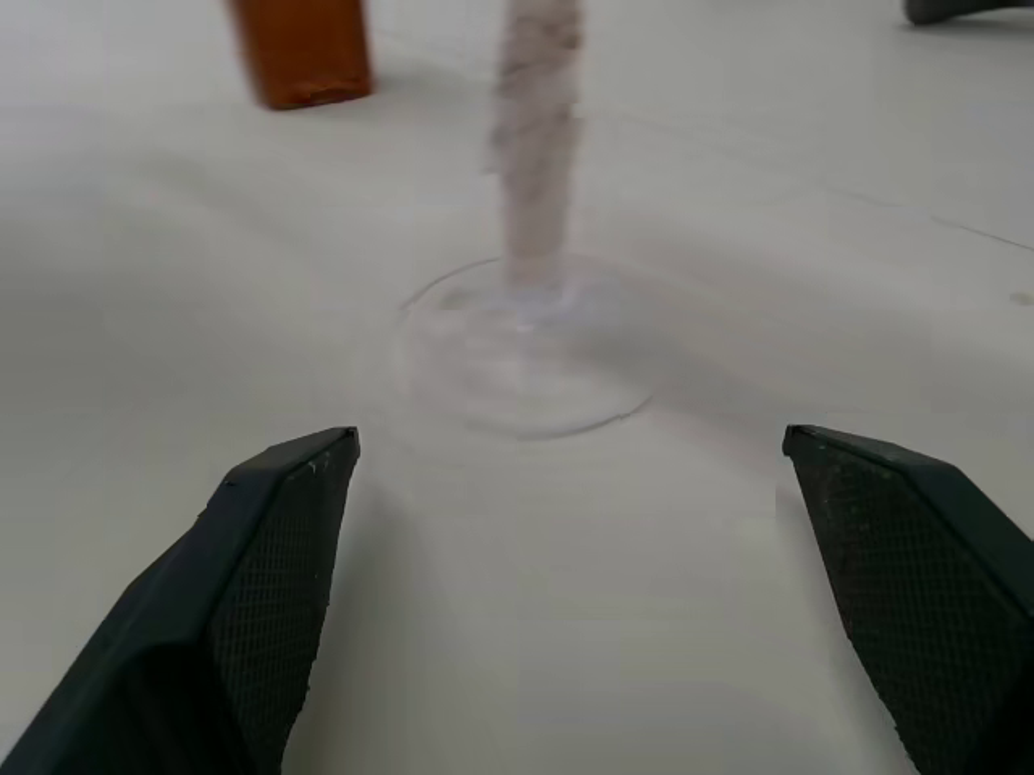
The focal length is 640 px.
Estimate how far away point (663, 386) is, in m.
0.15
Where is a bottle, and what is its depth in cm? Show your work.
Pixel: (307, 49)
Endpoints: (245, 56), (367, 41)
Apparent size = √((367 - 245)² + (56 - 41)²) = 123 px
Actual size ≈ 5.1 cm
Depth = focal length · actual size / apparent size = 640 · 5.1 / 123 = 26.5 cm
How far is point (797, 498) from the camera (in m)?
0.12
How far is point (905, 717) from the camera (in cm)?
7.2
